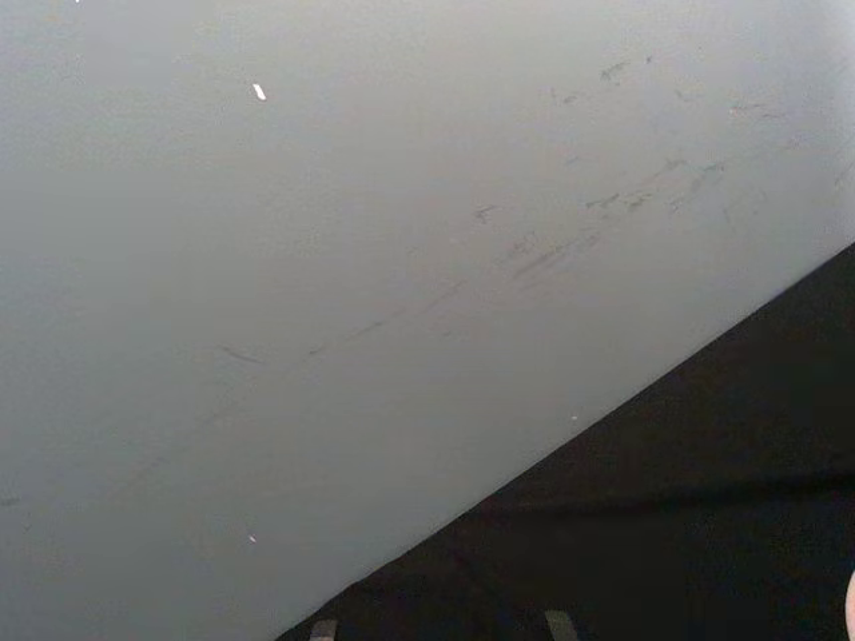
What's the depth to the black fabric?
0.285 m
